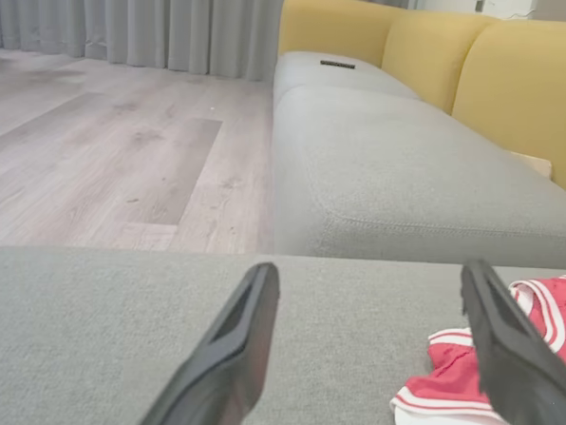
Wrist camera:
Q1. the camera and pixel x=517, y=123 more than 88 centimetres apart? (Y/N)
A1. Y

Q2. How far into the scene is pixel x=97, y=202, counting from the camera, in cm?
A2. 141.9

Q3. What's the depth to pixel x=420, y=184, in cm?
A3. 73.0

